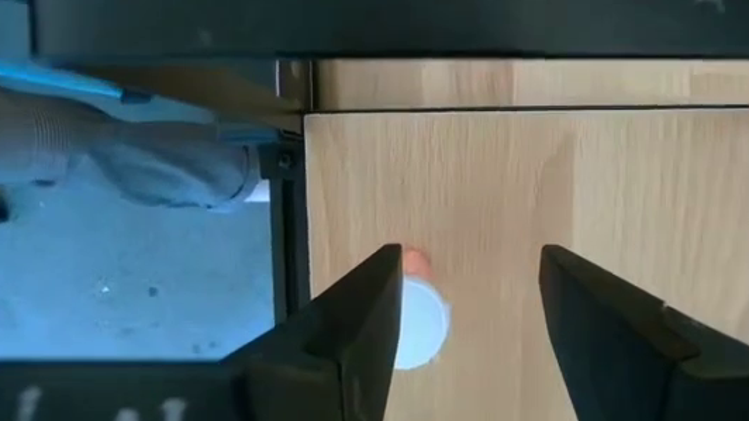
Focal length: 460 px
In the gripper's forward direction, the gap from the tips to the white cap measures 13 mm.
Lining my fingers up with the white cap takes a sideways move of 13 mm left.
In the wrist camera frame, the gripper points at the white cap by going down.
